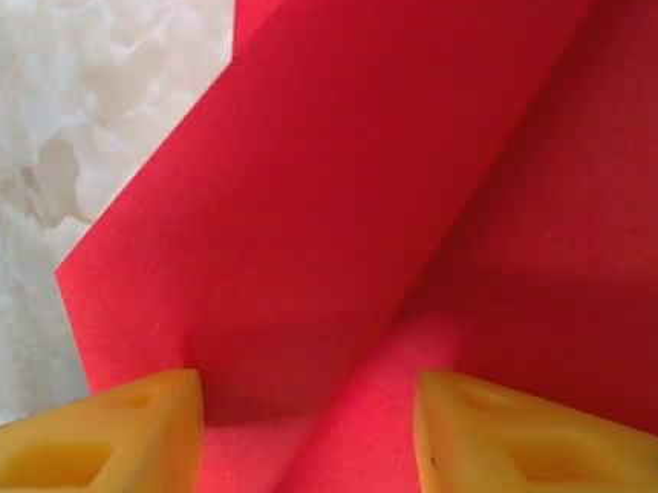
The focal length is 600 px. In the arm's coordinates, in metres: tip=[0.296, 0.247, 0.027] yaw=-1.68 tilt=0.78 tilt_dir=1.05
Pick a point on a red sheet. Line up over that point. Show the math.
Red sheet: pixel (614, 262)
Where the gripper would land: (332, 384)
Offset right in the image ≈ 0.037 m
Offset up in the image ≈ 0.026 m
Image right, in the arm's axes = (cos(yaw), sin(yaw)) = (cos(-1.68), sin(-1.68)) = (-0.109, -0.994)
Image up, in the arm's axes = (-sin(yaw), cos(yaw)) = (0.994, -0.109)
Move = offset right * image right + offset up * image up = 0.037 * (-0.109, -0.994) + 0.026 * (0.994, -0.109) = (0.022, -0.040) m
Goal = tip + move = (0.296, 0.247) + (0.022, -0.040) = (0.318, 0.207) m
Length of the move = sqrt(0.022^2 + (-0.040)^2) = 0.046 m
Lined up to begin with (within 0.02 m)? 0.046 >= 0.02, so no
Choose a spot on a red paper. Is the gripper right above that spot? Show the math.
Red paper: pixel (260, 254)
Where the gripper would land: (332, 384)
Offset right in the image ≈ -0.012 m
Offset up in the image ≈ 0.021 m
Image right, in the arm's axes = (cos(yaw), sin(yaw)) = (cos(-1.68), sin(-1.68)) = (-0.109, -0.994)
Image up, in the arm's axes = (-sin(yaw), cos(yaw)) = (0.994, -0.109)
Move = offset right * image right + offset up * image up = -0.012 * (-0.109, -0.994) + 0.021 * (0.994, -0.109) = (0.022, 0.010) m
Goal = tip + move = (0.296, 0.247) + (0.022, 0.010) = (0.318, 0.257) m
Length of the move = sqrt(0.022^2 + 0.010^2) = 0.024 m
Lined up (within 0.02 m)? 0.024 >= 0.02, so no
